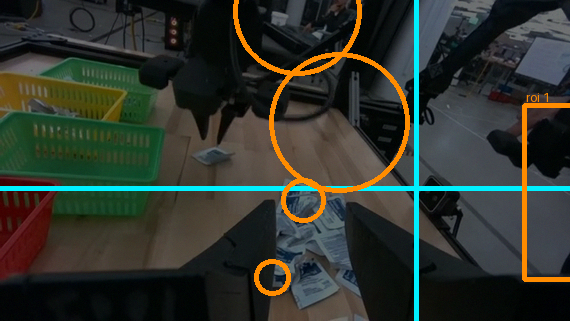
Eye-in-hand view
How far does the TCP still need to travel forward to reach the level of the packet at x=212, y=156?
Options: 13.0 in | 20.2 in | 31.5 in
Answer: 13.0 in
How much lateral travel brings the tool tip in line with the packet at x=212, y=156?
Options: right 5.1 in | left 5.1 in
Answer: left 5.1 in
